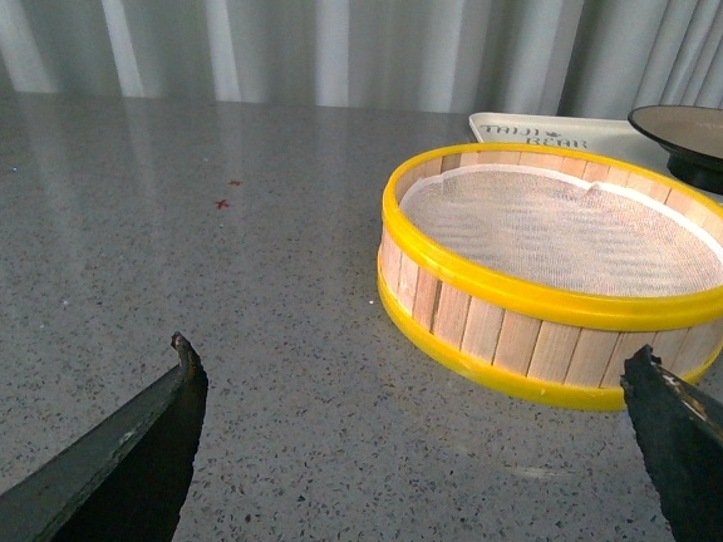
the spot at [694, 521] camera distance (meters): 0.081
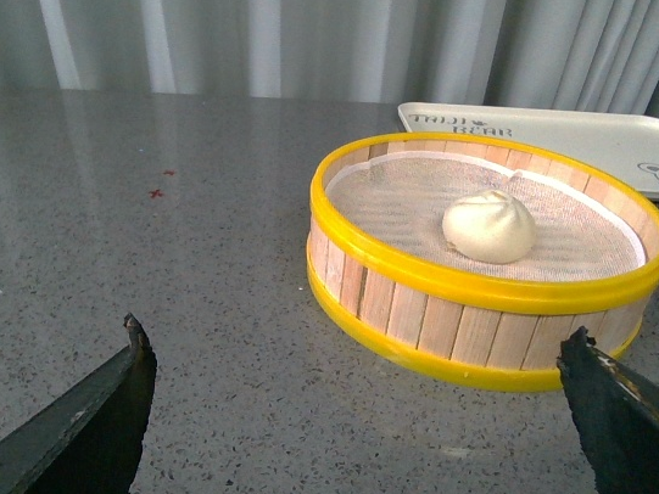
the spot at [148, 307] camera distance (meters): 0.295
